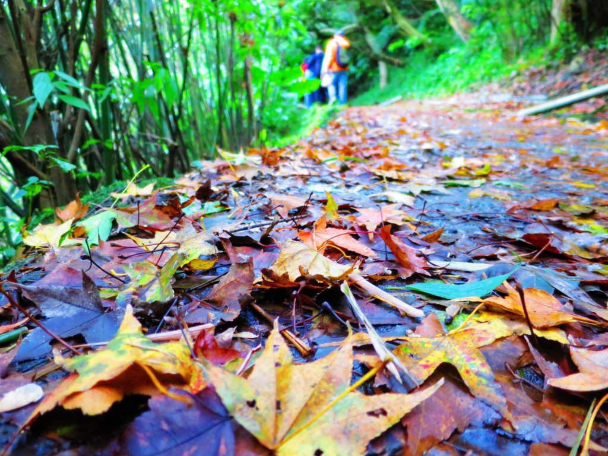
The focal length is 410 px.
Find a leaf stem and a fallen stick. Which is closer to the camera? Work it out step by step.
Leaf stem: at (339, 398), depth ≈ 15.6 cm
Fallen stick: at (385, 296), depth ≈ 23.6 cm
Depths: 15.6 < 23.6
Closer to the camera: leaf stem
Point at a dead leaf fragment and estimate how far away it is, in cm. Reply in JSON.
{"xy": [534, 306], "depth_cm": 22.3}
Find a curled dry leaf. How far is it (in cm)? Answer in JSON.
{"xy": [122, 371], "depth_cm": 15.5}
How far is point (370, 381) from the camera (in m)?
0.180
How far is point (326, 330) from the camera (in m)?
0.214
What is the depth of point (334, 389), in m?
0.162
